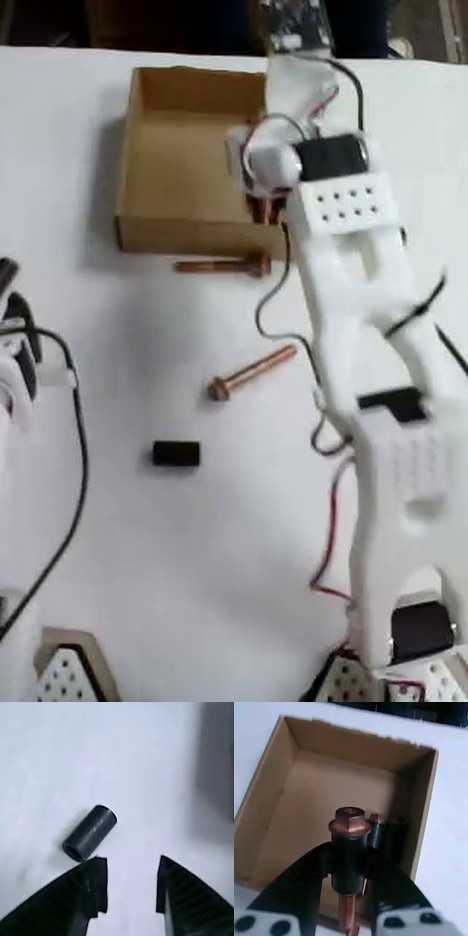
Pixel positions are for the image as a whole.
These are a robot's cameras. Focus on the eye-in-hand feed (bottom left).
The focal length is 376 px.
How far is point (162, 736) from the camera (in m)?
0.300
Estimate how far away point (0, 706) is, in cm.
30.3
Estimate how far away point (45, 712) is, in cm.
30.4
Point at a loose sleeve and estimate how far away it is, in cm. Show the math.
Position in the image: (88, 832)
Opposite edges: (69, 857), (109, 808)
Size in the image = √((109 − 69)² + (857 − 808)²) = 63 px
Real size ≈ 3.8 cm
Depth = focal length × real size ÷ size in the image = 376 × 3.8 ÷ 63 = 22.7 cm
